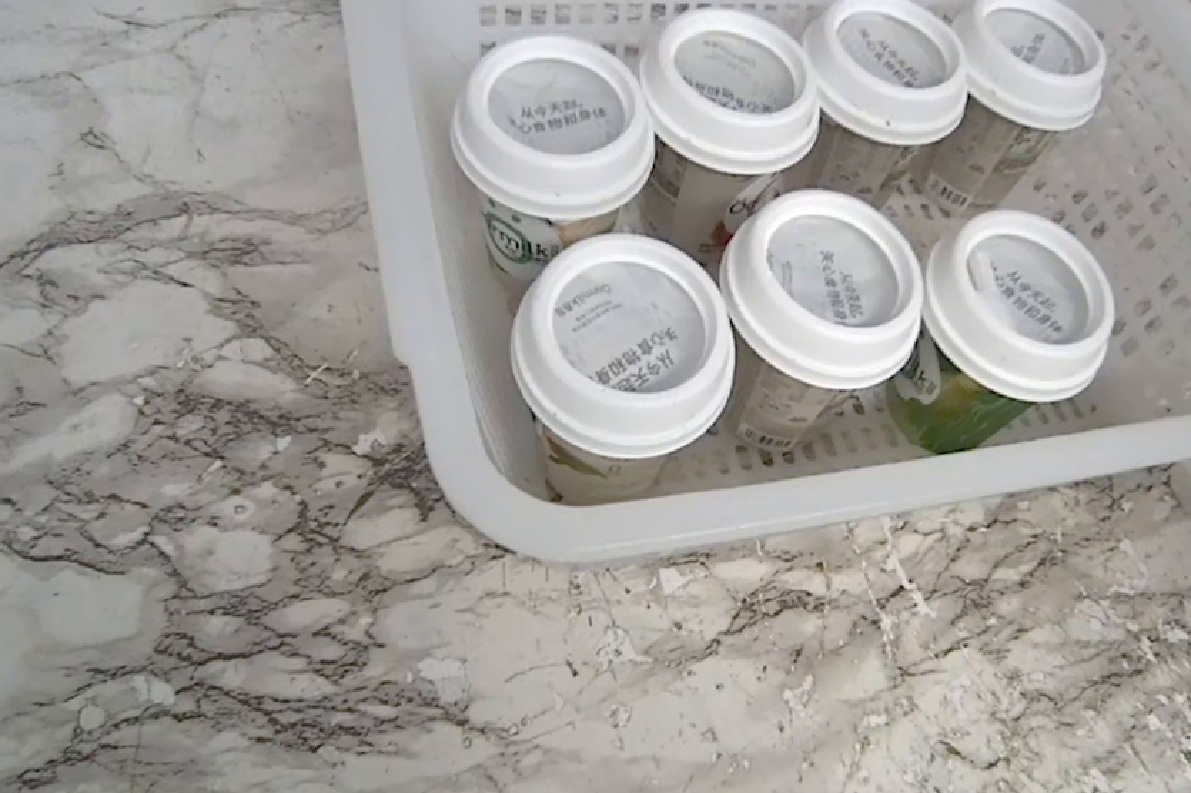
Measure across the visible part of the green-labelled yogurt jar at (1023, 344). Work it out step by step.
Real span ≈ 6.1 cm
Opposite edges: (921, 314), (1101, 368)
Span in the image = √((1101 - 921)² + (368 - 314)²) = 188 px
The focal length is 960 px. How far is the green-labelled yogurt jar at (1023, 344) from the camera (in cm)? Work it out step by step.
Distance from the camera = focal length · real span / span in the image = 960 · 6.1 / 188 = 31.1 cm
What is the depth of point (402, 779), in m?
0.30
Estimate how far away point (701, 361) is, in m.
0.29
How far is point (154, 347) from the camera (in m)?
0.36
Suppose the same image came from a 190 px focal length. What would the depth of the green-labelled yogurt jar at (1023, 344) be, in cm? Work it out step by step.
Distance from the camera = focal length · real span / span in the image = 190 · 6.1 / 188 = 6.2 cm
